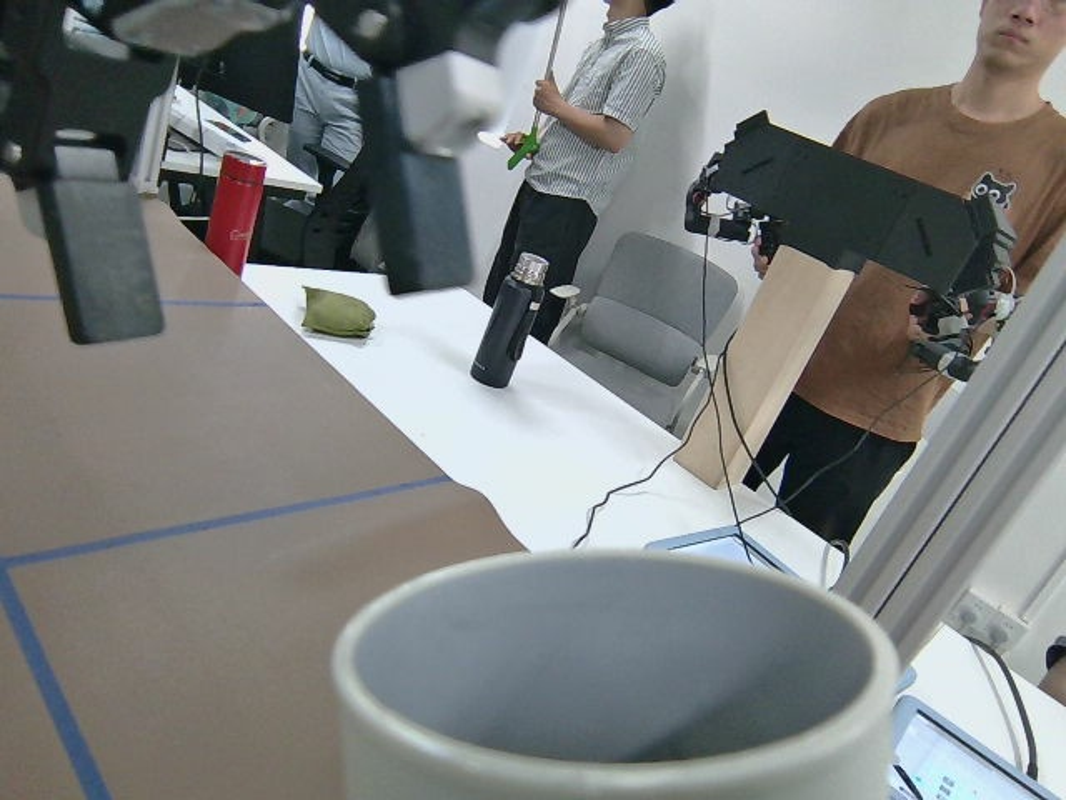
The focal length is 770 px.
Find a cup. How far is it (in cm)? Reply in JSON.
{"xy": [602, 674], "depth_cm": 16.5}
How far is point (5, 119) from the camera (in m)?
0.239
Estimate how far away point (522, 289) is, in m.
1.241
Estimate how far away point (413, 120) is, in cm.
25.8
